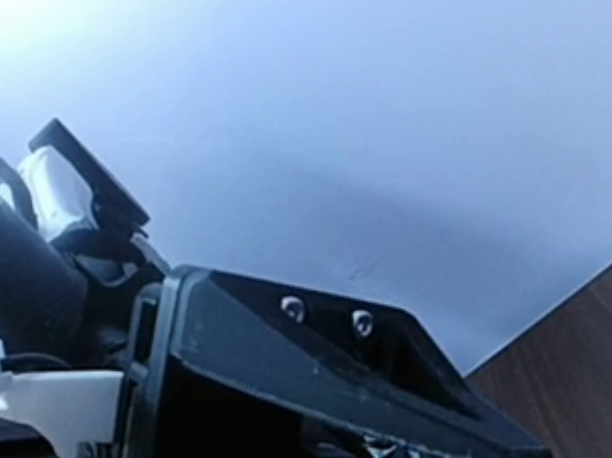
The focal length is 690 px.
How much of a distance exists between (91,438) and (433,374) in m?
0.09

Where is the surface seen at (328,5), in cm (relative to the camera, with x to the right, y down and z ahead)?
(1.6, -21.9, 64.9)

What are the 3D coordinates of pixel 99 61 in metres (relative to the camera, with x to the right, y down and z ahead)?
(-0.213, -0.171, 0.670)

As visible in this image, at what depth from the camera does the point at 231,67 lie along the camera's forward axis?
668 millimetres

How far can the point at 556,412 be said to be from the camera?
0.53 m

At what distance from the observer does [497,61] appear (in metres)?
0.66

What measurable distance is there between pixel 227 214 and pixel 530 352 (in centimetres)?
33.6

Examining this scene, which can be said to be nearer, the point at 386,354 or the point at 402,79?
the point at 386,354

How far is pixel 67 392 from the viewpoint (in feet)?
0.55

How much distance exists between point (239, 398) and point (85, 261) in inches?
5.88

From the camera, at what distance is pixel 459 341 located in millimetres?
740

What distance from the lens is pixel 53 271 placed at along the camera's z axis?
21.6cm

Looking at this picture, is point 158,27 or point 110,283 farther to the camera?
point 158,27

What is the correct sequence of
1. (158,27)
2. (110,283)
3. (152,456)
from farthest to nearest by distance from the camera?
(158,27) → (110,283) → (152,456)

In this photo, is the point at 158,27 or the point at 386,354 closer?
the point at 386,354

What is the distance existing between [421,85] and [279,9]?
6.27 inches

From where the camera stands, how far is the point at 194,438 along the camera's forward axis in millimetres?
155

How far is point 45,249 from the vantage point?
0.716ft

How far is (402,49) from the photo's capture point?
658mm

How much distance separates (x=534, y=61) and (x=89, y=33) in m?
0.45

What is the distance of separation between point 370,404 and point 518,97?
604mm

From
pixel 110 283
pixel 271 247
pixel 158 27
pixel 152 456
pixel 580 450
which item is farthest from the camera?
pixel 271 247

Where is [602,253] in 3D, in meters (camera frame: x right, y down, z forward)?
(0.323, 0.023, 0.699)
